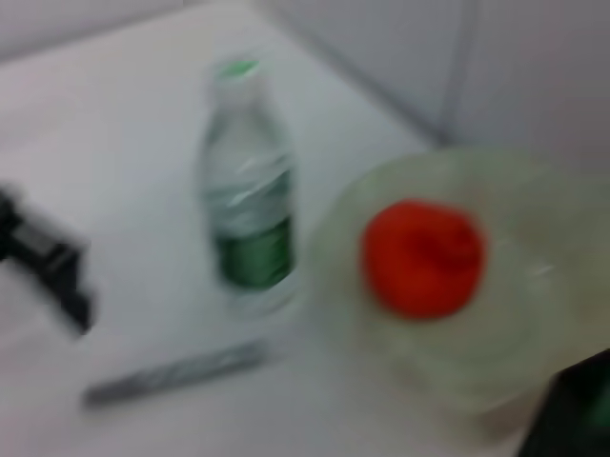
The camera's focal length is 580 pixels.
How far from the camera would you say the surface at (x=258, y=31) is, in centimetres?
~69 centimetres
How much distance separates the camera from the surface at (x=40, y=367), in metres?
~0.38 metres
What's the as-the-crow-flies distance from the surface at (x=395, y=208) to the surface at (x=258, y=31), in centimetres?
~39 centimetres
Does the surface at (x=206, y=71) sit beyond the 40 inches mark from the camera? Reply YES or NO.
NO
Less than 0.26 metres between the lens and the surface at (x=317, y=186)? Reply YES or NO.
NO
